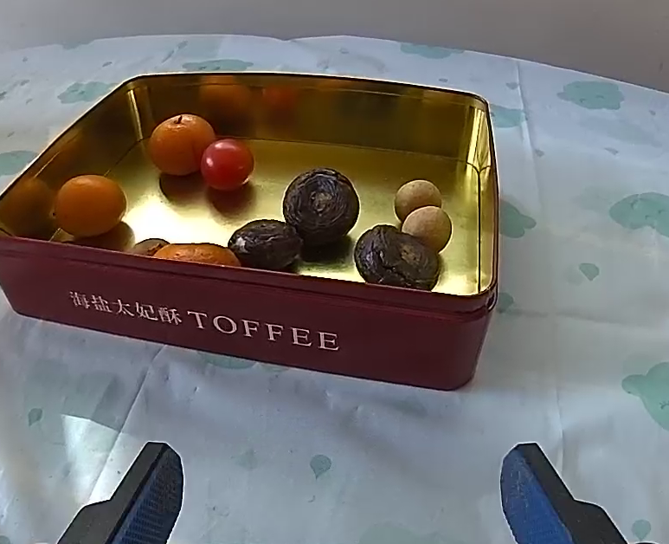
The estimated depth of the spot at (x=86, y=322) from the camera is nine inches.
How much farther the spot at (x=251, y=533) is than the spot at (x=586, y=541) from the camera: four inches.
Seen from the camera, the spot at (x=303, y=378) lies at a depth of eight inches.
The spot at (x=601, y=258) is at a depth of ten inches.
